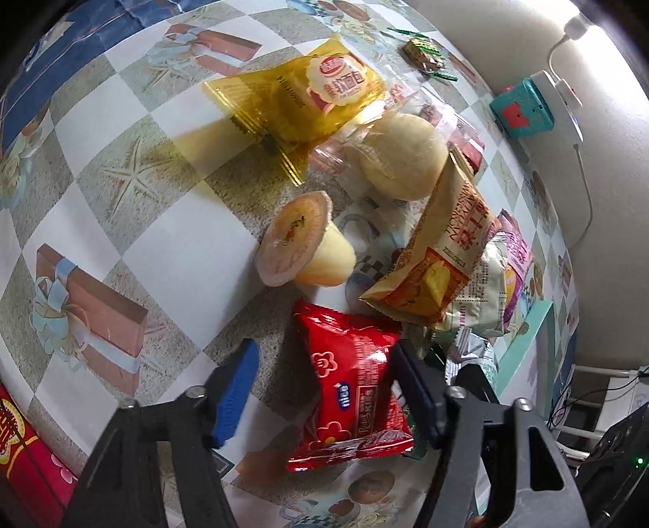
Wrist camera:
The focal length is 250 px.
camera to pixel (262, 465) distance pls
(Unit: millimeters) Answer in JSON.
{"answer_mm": 121}
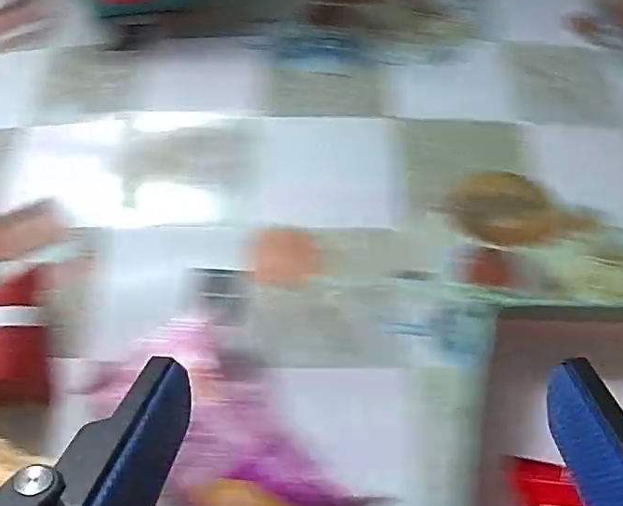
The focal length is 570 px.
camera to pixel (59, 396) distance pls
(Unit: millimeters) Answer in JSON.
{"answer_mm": 218}
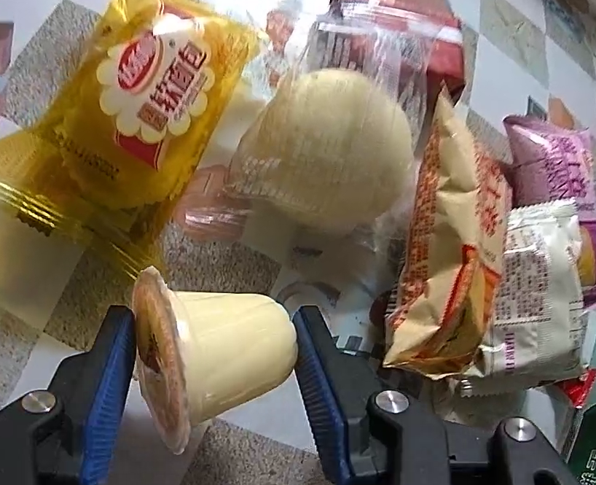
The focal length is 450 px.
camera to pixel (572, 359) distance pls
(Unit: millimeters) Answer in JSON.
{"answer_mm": 171}
